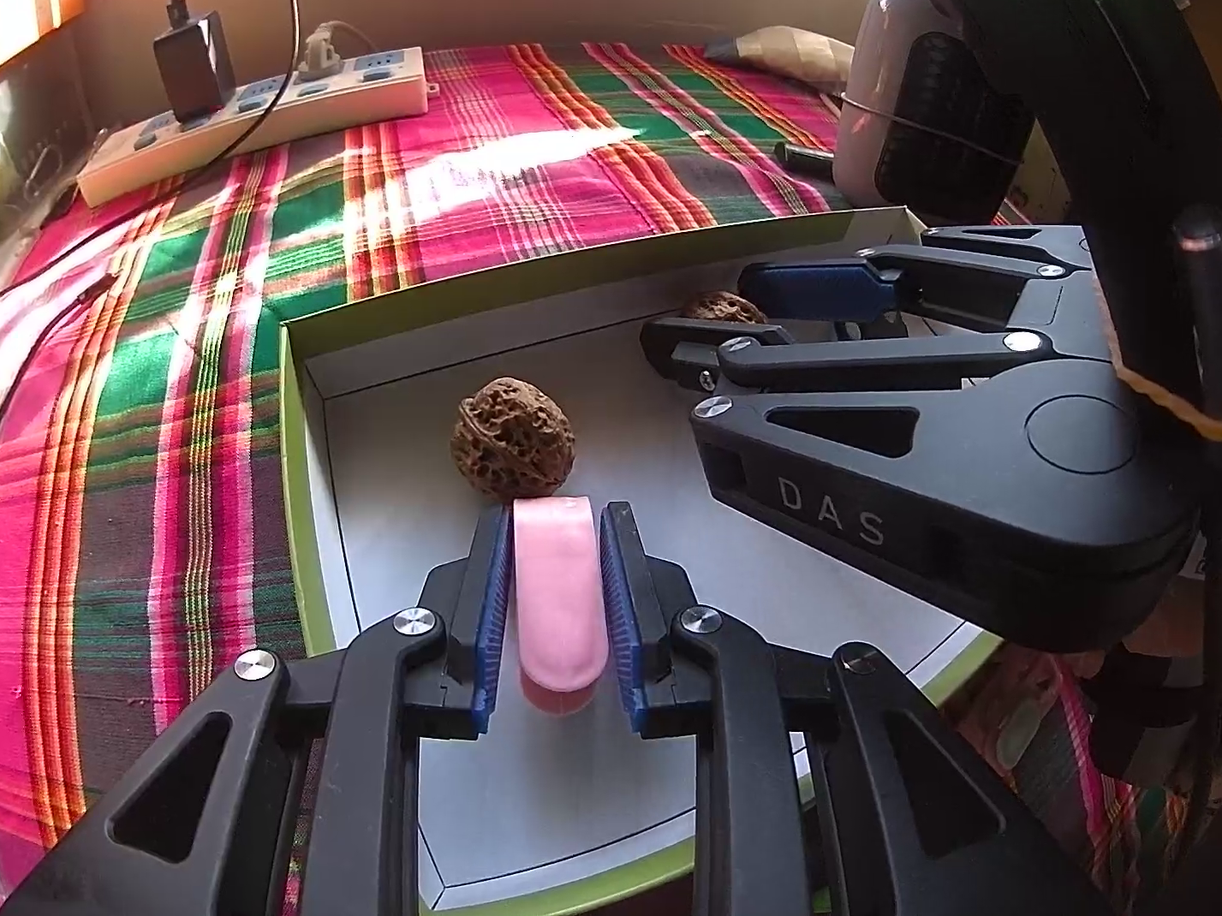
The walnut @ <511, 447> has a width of 3.0 cm.
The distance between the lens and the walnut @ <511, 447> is 12.0 cm.
